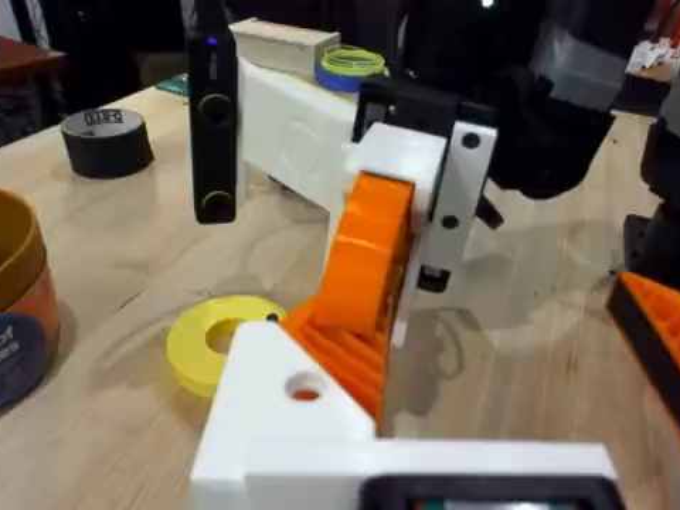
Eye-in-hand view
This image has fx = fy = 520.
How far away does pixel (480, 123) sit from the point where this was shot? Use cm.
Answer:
22.9 centimeters
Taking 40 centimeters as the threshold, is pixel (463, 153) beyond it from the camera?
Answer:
Nope
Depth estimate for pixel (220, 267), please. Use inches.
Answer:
18.4 inches
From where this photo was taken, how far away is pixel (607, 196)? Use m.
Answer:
0.604 meters
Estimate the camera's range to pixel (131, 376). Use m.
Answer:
0.365 meters
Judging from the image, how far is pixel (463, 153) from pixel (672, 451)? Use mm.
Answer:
257 millimeters
